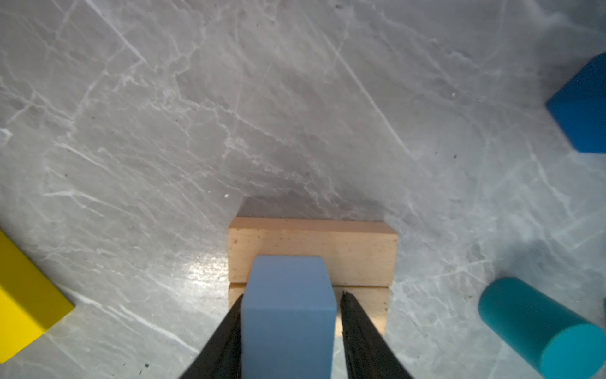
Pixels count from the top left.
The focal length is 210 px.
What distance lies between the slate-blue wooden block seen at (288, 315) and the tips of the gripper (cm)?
around 3.1 cm
